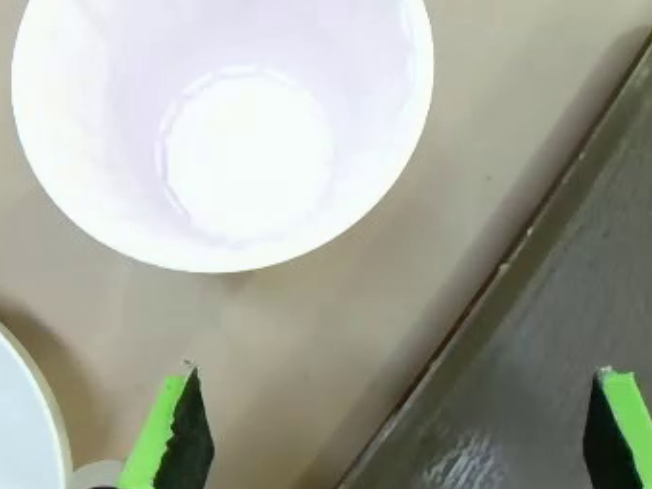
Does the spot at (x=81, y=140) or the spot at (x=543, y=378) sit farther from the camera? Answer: The spot at (x=543, y=378).
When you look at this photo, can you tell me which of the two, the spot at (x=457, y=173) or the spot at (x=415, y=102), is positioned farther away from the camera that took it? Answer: The spot at (x=457, y=173).
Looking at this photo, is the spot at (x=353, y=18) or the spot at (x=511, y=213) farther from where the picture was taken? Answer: The spot at (x=511, y=213).
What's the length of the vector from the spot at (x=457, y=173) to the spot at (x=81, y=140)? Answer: 142 millimeters.
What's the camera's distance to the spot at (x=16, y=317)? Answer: 247 millimeters.
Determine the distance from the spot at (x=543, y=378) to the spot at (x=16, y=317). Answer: 200 millimeters.
